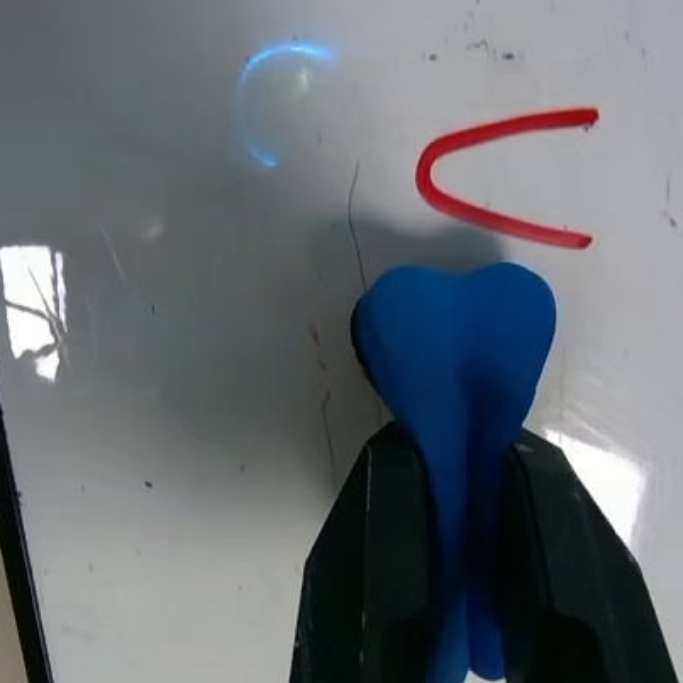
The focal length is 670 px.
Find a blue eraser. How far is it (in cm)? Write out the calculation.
Location: (453, 341)
Edges: (453, 271), (466, 673)
Size in pixels = √((466 − 453)² + (673 − 271)²) = 402 px
Actual size ≈ 6.7 cm
Depth = focal length × actual size ÷ size in pixels = 670 × 6.7 ÷ 402 = 11.2 cm
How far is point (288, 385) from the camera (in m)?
0.131
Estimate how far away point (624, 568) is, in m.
0.086
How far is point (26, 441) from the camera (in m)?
0.129
